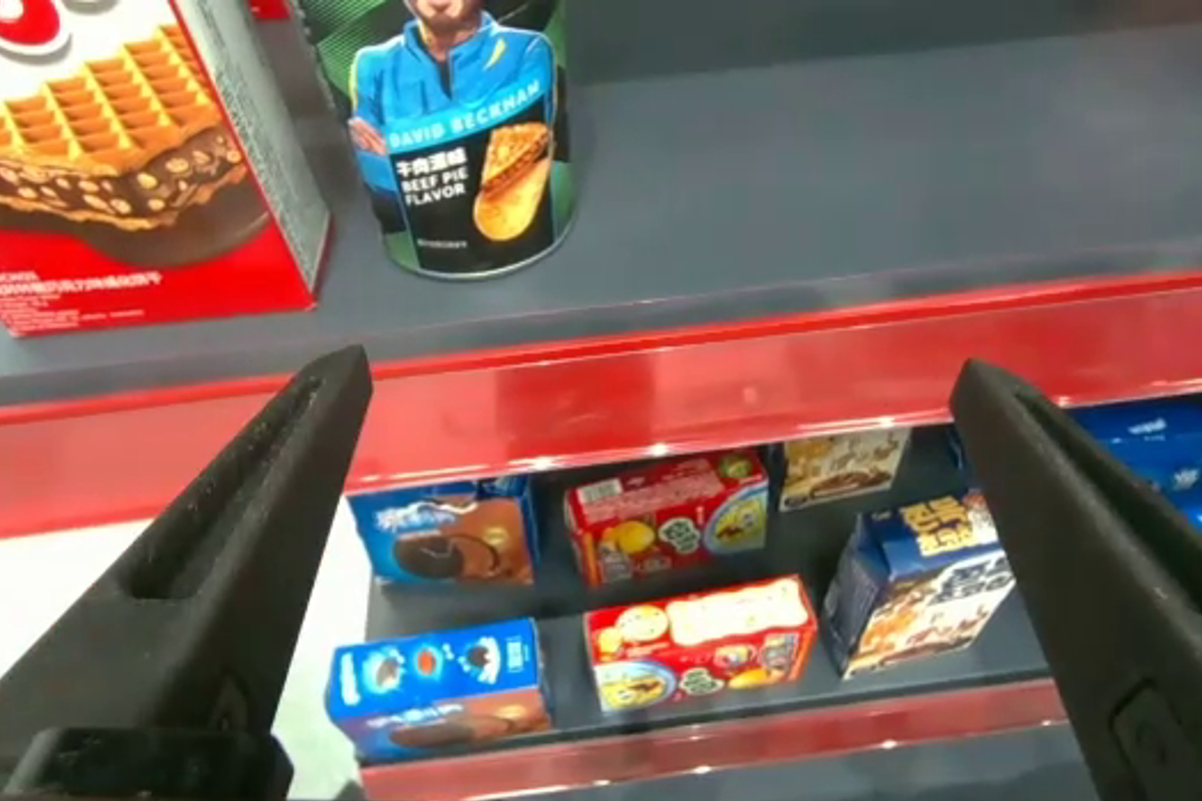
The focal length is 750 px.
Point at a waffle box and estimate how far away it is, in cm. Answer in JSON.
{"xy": [88, 168], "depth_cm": 18.9}
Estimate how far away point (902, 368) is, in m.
0.229
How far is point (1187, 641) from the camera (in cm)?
7.5
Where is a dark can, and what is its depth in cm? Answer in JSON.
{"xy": [441, 67], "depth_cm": 18.8}
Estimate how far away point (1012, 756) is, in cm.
55.9
